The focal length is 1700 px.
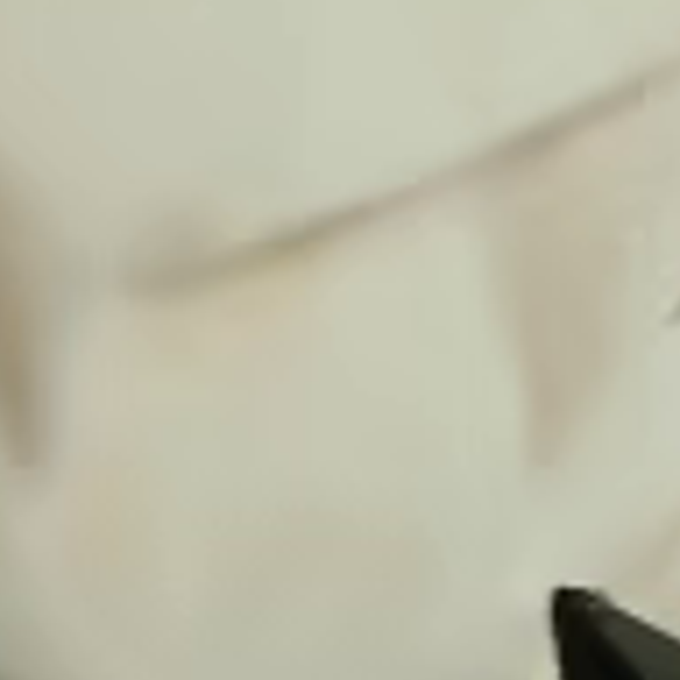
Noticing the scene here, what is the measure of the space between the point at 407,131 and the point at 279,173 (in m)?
0.027

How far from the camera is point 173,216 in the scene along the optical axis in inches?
10.23

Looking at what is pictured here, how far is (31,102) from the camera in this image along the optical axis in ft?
0.777

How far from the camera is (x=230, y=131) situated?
262 mm

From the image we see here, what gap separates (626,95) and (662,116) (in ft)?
0.042

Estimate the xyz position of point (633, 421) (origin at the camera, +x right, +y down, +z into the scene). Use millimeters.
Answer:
(60, 17, 349)

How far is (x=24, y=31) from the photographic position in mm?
233

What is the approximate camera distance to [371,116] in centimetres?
28.1

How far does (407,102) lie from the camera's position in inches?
11.22

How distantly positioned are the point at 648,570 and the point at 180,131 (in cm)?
17.0

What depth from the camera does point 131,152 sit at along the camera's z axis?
9.86 inches

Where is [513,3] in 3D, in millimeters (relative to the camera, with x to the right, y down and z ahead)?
(30, -58, 297)

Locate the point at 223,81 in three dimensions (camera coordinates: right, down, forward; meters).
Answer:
(-0.018, -0.039, 0.259)

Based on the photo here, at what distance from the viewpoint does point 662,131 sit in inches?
13.21

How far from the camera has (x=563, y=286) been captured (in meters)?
0.325

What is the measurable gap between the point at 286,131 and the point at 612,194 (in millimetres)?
85
